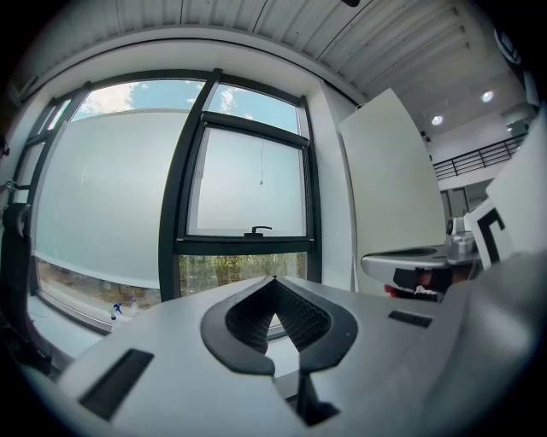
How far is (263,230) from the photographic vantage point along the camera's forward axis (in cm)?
82.4

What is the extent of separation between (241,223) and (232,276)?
1.120 ft

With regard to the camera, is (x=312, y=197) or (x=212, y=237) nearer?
(x=212, y=237)

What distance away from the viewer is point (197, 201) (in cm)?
68.6

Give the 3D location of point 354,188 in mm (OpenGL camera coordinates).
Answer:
(451, 161, -650)

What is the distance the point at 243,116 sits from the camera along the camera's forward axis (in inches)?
34.69

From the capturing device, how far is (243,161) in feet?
2.744

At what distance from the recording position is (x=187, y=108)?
2.203ft

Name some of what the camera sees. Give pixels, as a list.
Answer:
- cord (261,169)

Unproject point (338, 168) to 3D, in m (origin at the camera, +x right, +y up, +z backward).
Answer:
(0.415, 0.314, -0.760)

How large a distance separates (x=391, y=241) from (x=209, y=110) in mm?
1412

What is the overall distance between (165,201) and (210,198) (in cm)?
25.3

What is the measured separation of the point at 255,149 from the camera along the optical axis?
891 millimetres

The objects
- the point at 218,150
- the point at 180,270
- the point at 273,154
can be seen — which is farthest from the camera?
the point at 273,154

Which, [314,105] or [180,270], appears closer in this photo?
[180,270]

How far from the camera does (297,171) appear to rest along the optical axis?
3.329 ft

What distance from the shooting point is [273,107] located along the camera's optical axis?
1.036 m

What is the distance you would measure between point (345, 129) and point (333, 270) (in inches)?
36.58
